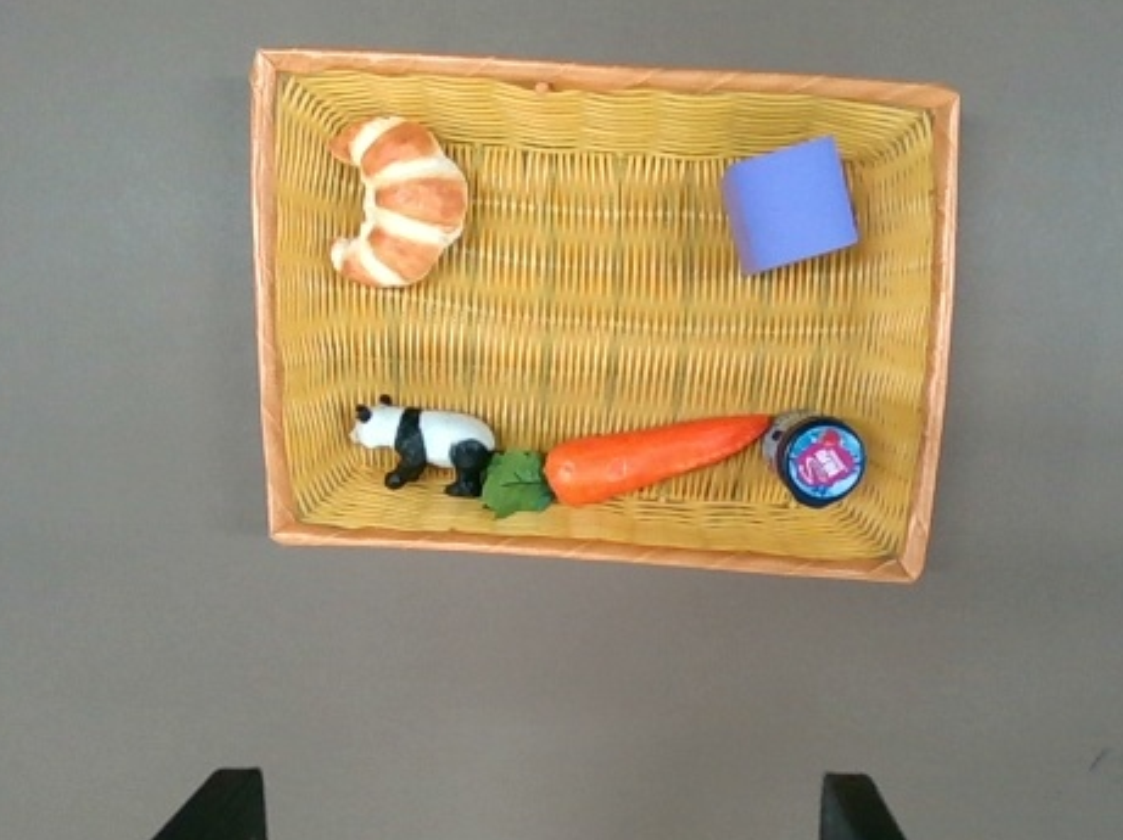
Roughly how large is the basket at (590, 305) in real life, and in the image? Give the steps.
Physical size: about 39.7 cm
Edge pixels: (257, 296), (948, 333)
Size in the image = sqrt((948 - 257)^2 + (333 - 296)^2) = 692 px
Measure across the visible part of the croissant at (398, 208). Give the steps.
Physical size: about 9.6 cm
Edge pixels: (397, 117), (400, 285)
Size in the image = sqrt((400 - 397)^2 + (285 - 117)^2) = 168 px
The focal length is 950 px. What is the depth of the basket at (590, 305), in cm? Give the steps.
Depth = focal length * physical size / size in the image = 950 * 39.7 / 692 = 54.5 cm
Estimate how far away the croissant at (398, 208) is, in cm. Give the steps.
Depth = focal length * physical size / size in the image = 950 * 9.6 / 168 = 54.3 cm
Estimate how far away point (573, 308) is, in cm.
60.1
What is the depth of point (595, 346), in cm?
60.5
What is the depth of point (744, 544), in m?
0.581
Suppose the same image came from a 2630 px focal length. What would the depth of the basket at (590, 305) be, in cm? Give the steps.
Depth = focal length * physical size / size in the image = 2630 * 39.7 / 692 = 150.9 cm
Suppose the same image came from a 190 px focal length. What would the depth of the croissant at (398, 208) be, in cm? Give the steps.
Depth = focal length * physical size / size in the image = 190 * 9.6 / 168 = 10.9 cm
